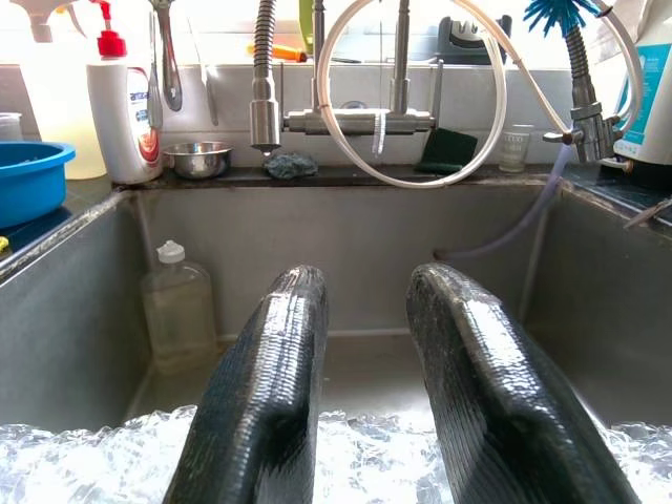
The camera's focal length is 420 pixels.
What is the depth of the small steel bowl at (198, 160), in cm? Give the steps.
Real size ≈ 8.1 cm
Edges: (165, 160), (229, 160)
Apparent size = 229 - 165 = 64 px
Depth = focal length · real size / apparent size = 420 · 8.1 / 64 = 53.2 cm
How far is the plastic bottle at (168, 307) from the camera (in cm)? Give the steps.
Real size ≈ 7.6 cm
Edges: (145, 311), (211, 300)
Apparent size = √((211 - 145)² + (311 - 300)²) = 67 px
Depth = focal length · real size / apparent size = 420 · 7.6 / 67 = 47.6 cm
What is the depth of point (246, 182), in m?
0.511
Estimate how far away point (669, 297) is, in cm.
36.6
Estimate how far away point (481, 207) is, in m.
0.545
